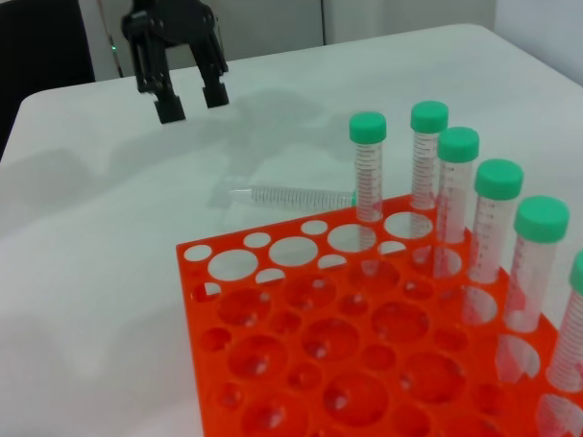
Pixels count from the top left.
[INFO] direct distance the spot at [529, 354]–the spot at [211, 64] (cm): 30
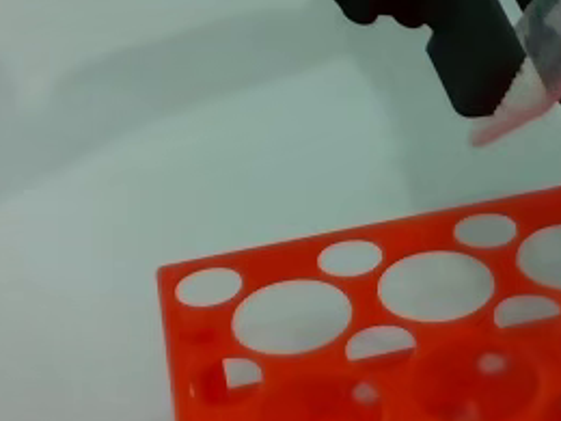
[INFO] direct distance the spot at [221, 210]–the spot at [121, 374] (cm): 9
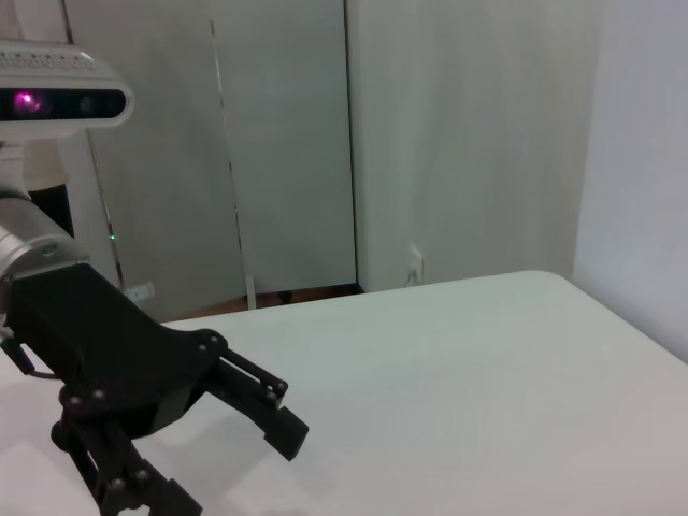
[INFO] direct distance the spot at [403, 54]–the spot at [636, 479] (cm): 107
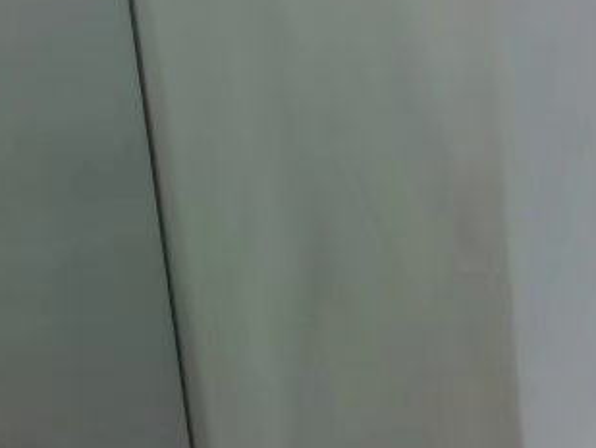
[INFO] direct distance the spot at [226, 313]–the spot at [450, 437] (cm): 56
